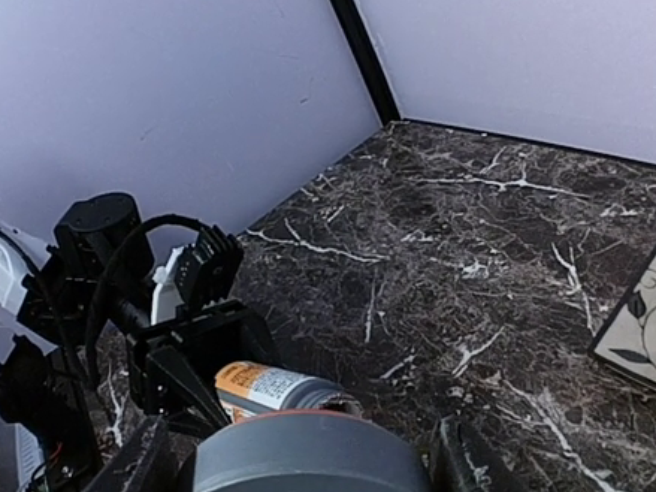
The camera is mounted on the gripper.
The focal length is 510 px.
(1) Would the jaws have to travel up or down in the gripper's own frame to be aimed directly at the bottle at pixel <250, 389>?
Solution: Shift down.
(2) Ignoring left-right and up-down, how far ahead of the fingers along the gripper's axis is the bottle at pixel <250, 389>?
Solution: About 5.7 inches along the axis.
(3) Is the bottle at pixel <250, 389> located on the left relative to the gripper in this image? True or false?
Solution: True
